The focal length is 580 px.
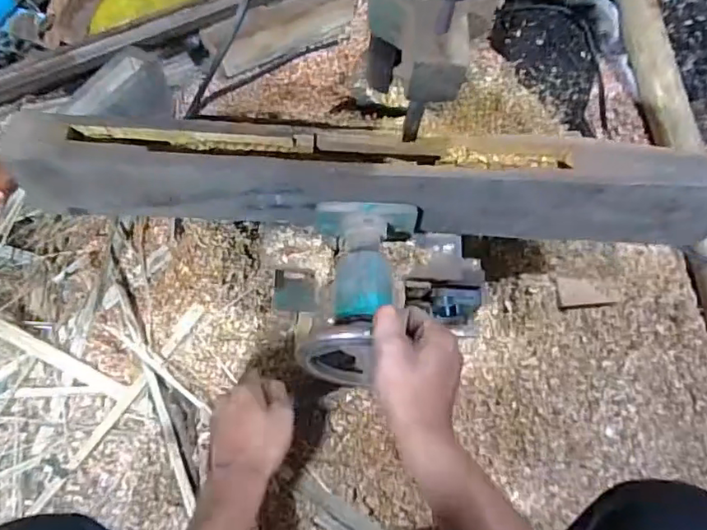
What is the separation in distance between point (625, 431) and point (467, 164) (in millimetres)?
450

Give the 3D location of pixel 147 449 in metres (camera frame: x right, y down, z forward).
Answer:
(-0.270, 0.240, 0.752)

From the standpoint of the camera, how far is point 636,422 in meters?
0.810

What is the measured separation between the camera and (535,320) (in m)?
0.769

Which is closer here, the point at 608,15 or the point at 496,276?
the point at 496,276

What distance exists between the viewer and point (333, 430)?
0.739 metres

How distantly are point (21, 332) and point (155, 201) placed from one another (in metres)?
0.339

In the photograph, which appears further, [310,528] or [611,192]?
[310,528]

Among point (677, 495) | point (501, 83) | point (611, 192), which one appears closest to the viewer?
point (677, 495)

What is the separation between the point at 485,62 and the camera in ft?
2.778

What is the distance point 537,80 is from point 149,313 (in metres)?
0.643

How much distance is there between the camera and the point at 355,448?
736mm

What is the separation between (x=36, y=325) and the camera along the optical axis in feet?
2.523

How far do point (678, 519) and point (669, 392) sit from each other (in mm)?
463

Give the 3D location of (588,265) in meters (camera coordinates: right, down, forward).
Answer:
(0.295, -0.002, 0.776)

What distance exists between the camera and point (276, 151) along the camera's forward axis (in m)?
0.570

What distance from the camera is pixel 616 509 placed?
1.413 feet

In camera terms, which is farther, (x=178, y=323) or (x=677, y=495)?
(x=178, y=323)

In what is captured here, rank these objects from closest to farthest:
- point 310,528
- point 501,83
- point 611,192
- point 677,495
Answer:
point 677,495, point 611,192, point 310,528, point 501,83

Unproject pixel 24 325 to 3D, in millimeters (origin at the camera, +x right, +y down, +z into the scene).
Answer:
(-456, 84, 768)

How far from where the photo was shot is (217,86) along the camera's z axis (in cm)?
89.8

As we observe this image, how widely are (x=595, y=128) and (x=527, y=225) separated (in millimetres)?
312

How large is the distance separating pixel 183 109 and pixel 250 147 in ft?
1.333
